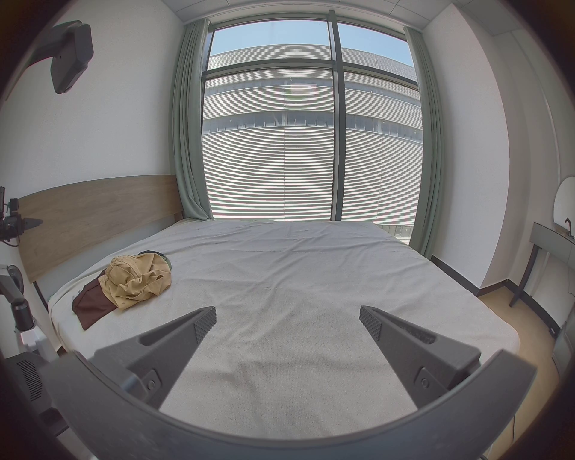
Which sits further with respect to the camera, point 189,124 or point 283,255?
point 189,124

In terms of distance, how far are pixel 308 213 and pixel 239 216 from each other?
0.71 metres

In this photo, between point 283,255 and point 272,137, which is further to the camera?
point 272,137

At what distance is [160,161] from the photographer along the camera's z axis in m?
1.16

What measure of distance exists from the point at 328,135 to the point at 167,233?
1698 mm

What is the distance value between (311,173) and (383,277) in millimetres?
1195

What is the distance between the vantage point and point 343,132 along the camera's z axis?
1.22 m

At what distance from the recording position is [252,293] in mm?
503

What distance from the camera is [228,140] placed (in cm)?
135.2

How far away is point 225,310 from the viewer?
0.42 meters

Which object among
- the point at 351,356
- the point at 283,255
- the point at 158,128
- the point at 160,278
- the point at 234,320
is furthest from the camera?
the point at 158,128

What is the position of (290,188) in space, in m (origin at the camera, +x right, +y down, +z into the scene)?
(0.038, -0.410, 1.513)

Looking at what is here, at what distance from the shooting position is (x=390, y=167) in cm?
129.7

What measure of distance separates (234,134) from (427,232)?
2.20 meters

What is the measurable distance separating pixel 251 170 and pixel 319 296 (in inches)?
52.49

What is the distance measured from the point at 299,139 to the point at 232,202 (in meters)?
0.92

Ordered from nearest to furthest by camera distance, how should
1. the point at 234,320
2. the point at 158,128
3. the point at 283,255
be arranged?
1. the point at 234,320
2. the point at 283,255
3. the point at 158,128

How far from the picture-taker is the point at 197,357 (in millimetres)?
266

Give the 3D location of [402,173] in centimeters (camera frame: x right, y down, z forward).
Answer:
(117.5, -57.7, 129.7)

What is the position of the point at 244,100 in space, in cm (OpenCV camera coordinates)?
(-42.6, -129.7, 124.5)

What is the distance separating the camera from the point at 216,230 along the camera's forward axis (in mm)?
1162

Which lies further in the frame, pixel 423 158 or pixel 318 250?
pixel 423 158

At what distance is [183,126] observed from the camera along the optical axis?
3.761 feet
